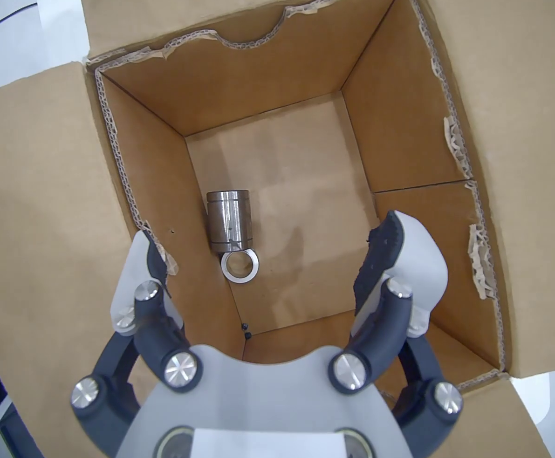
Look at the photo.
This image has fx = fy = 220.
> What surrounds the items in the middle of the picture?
An open cardboard box
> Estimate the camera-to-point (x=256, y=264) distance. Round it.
Approximately 12 inches.
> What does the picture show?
A robot gripper reaches over an open cardboard box holding a shiny metal cylinder and a metal ring.
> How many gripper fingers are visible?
Two
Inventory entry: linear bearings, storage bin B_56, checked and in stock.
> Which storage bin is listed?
B_56
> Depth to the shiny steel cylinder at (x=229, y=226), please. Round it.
Around 10 inches.
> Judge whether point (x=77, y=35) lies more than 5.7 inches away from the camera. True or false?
True
